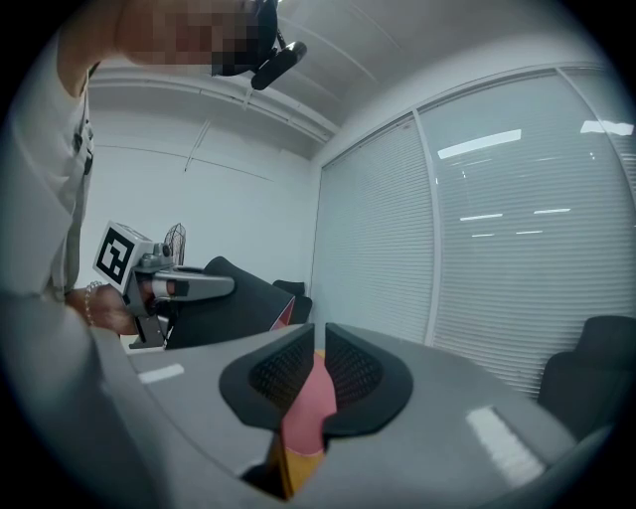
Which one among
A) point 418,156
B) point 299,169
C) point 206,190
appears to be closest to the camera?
point 418,156

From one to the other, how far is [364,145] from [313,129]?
2.296 ft

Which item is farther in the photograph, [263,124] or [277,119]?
[263,124]

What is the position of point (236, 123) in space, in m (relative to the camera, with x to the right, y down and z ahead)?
(-0.974, -1.462, 1.273)

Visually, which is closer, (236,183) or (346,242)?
(346,242)

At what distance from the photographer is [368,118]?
106.6 cm

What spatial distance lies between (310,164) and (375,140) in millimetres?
992

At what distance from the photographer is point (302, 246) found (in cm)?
167.6

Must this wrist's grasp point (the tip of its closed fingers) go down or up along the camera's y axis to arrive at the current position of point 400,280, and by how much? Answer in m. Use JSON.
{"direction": "down", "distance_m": 0.114}

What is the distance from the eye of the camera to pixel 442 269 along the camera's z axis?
595 mm

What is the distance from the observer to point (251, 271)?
4.613 ft

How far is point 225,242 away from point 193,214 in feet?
1.304

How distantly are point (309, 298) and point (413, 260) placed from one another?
100.5 centimetres

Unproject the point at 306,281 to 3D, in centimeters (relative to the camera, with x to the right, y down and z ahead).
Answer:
(-14.8, 32.3, 153.7)

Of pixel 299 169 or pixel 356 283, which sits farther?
pixel 299 169

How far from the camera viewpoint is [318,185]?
158.4 centimetres

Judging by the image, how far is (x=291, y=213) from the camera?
1.638m

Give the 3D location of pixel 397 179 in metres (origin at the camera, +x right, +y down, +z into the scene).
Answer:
(0.496, -0.459, 0.847)

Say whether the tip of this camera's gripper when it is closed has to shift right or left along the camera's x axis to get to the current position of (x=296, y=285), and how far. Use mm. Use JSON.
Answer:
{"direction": "left", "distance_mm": 242}

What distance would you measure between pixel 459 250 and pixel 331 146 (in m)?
1.586

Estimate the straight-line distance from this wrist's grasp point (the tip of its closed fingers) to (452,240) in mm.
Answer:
787

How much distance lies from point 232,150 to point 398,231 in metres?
1.750

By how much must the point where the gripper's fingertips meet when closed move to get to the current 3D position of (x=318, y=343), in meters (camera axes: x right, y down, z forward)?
(-0.014, 0.808, 1.156)

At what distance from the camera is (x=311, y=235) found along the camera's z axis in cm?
156.6

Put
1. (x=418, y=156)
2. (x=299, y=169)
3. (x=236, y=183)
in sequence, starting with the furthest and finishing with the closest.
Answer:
1. (x=299, y=169)
2. (x=236, y=183)
3. (x=418, y=156)

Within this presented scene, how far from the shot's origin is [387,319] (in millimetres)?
794

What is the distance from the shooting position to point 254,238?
56.08 inches
